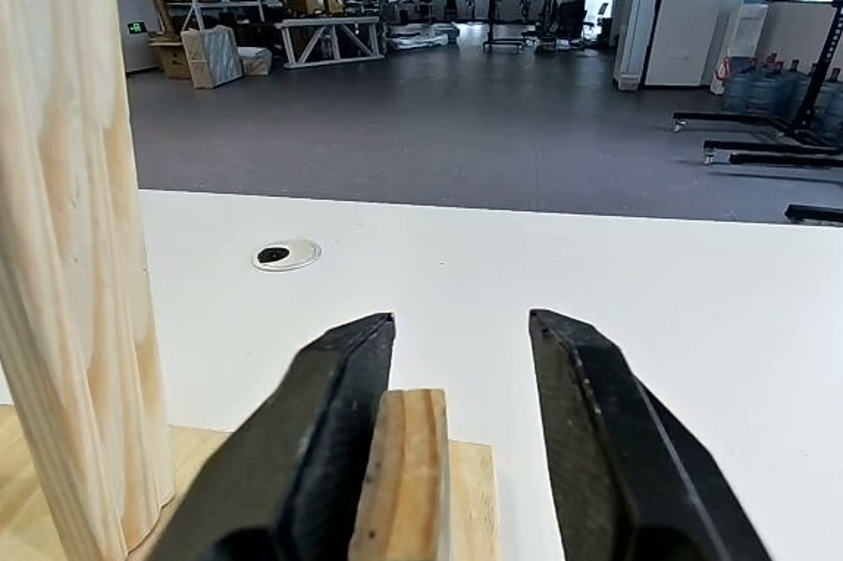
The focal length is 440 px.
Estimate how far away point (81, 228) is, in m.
0.11
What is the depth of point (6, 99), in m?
0.09
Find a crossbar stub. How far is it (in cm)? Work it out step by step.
Pixel: (398, 488)
Edges: (359, 511), (448, 511)
Apparent span = 448 - 359 = 89 px
Physical span ≈ 1.3 cm
Depth = focal length * physical span / apparent span = 440 * 1.3 / 89 = 6.4 cm
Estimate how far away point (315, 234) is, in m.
0.46
